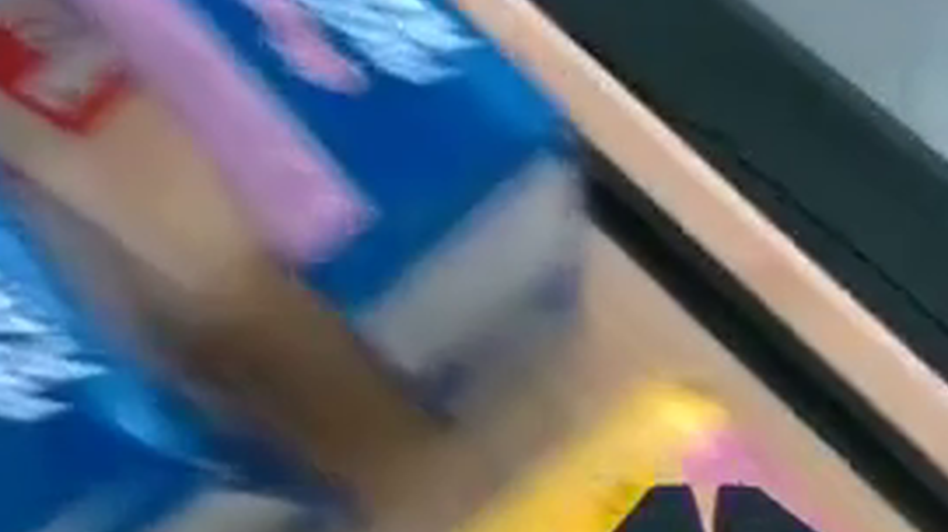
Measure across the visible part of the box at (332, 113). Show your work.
Actual span ~ 3.9 cm
Opposite edges: (239, 203), (445, 4)
Span in pixels = sqrt((445 - 239)**2 + (203 - 4)**2) = 286 px
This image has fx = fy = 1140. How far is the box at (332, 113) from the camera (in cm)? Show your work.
Distance = focal length * actual span / span in pixels = 1140 * 3.9 / 286 = 15.5 cm
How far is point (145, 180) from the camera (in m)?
0.277
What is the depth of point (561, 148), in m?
0.155
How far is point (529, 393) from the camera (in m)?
0.268
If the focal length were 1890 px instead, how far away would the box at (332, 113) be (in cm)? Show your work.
Distance = focal length * actual span / span in pixels = 1890 * 3.9 / 286 = 25.8 cm
